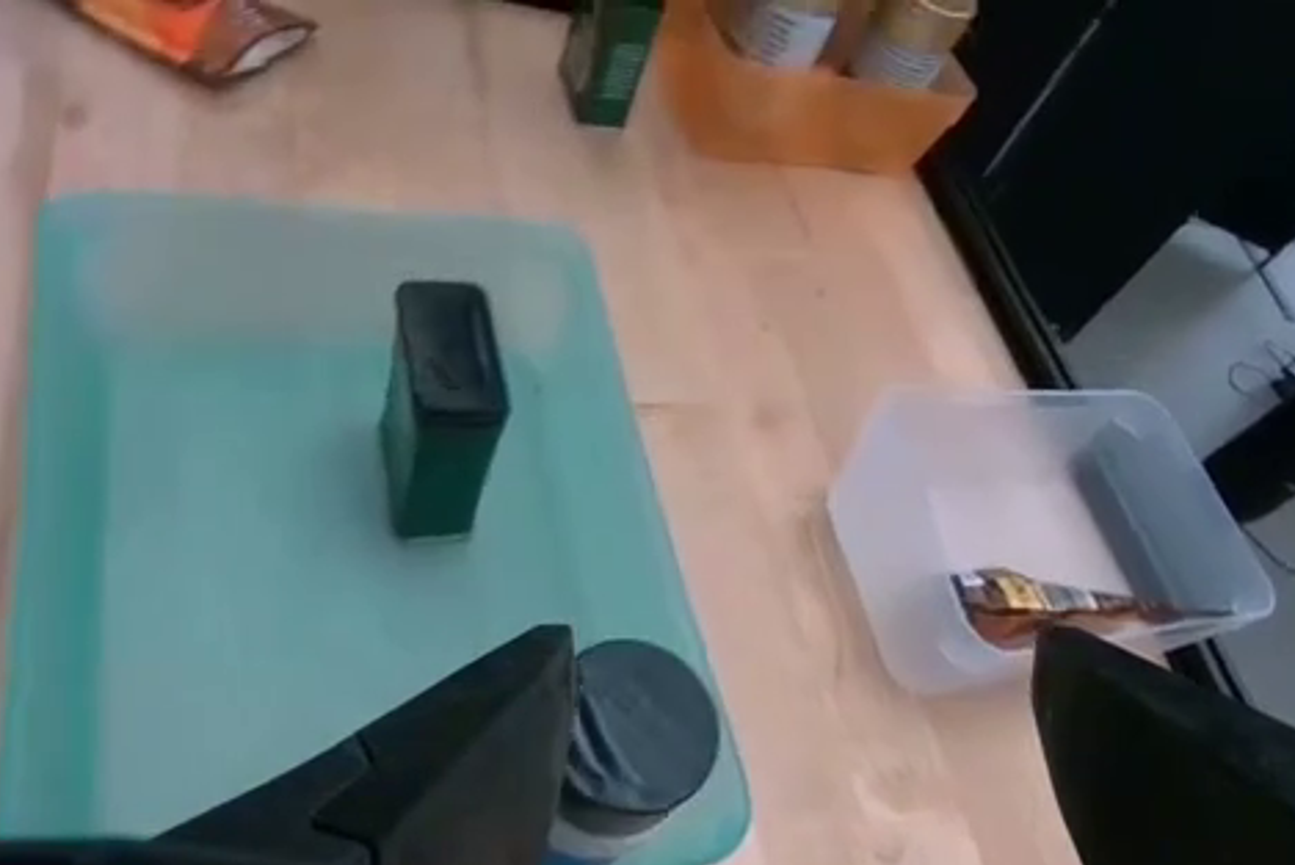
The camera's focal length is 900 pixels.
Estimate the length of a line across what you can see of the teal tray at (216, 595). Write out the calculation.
Physical span ≈ 19.2 cm
Opposite edges: (16, 524), (680, 577)
Span in pixels = √((680 − 16)² + (577 − 524)²) = 666 px
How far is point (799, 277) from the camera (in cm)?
51.3
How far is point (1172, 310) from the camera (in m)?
2.388
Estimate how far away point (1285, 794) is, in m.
0.065
